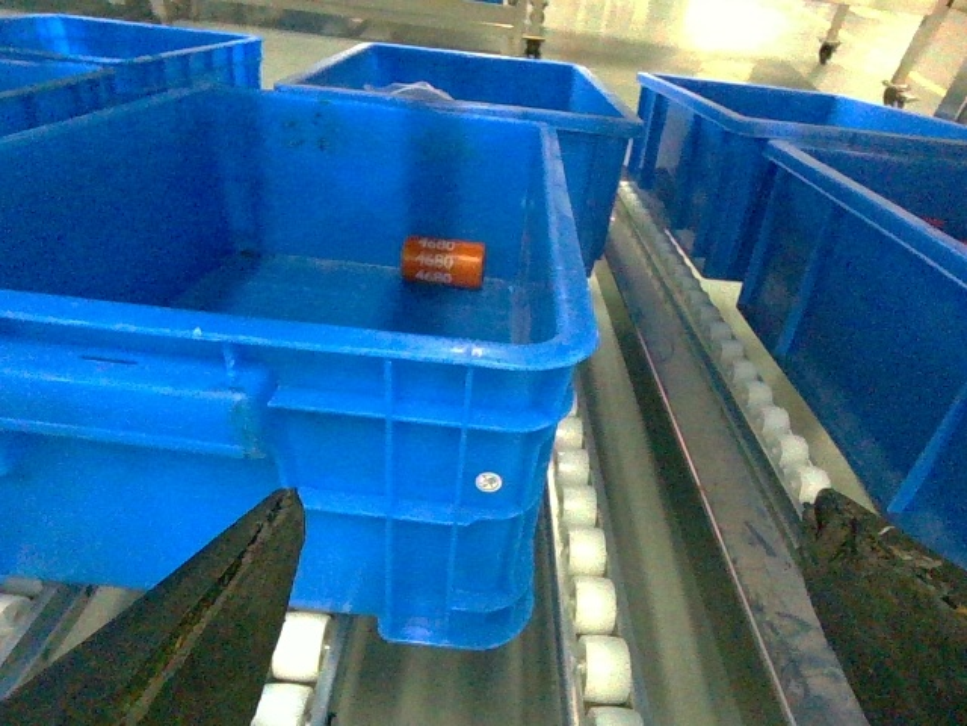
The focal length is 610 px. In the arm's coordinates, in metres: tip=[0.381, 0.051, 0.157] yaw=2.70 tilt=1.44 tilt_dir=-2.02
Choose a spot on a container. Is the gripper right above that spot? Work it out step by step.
Container: at (302, 335)
Going straight down, the gripper lands: below the image
Gap right in the image ≈ -0.067 m
Gap up in the image ≈ 0.092 m
Image right, in the arm's axes = (cos(yaw), sin(yaw)) = (cos(2.70), sin(2.70)) = (-0.904, 0.427)
Image up, in the arm's axes = (-sin(yaw), cos(yaw)) = (-0.427, -0.904)
Move = gap right · image right + gap up · image up = -0.067 · (-0.904, 0.427) + 0.092 · (-0.427, -0.904) = (0.021, -0.112) m
Target = tip + move = (0.381, 0.051) + (0.021, -0.112) = (0.402, -0.061) m
Distance to move = √(0.021² + (-0.112)²) = 0.114 m
Lined up (within 0.02 m)? 0.114 ≥ 0.02, so no
